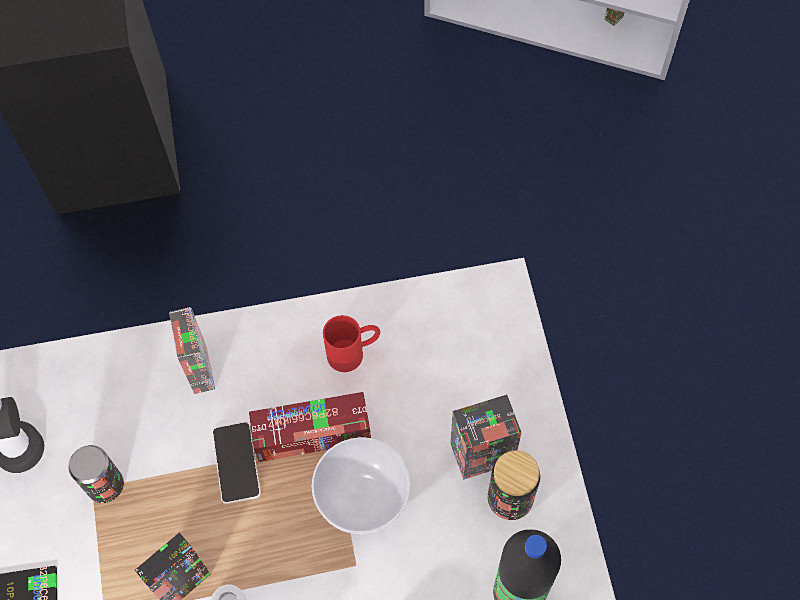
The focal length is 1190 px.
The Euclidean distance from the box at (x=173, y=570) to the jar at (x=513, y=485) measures 0.55 metres.
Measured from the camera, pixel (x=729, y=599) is 2.83 metres away.
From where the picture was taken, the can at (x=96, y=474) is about 1.94 metres away.
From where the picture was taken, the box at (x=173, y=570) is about 1.84 metres away.
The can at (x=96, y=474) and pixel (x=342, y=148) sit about 1.67 metres from each other.
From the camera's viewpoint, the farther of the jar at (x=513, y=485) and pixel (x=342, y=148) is pixel (x=342, y=148).
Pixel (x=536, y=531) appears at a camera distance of 1.76 metres.
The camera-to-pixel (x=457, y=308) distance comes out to 2.19 metres.
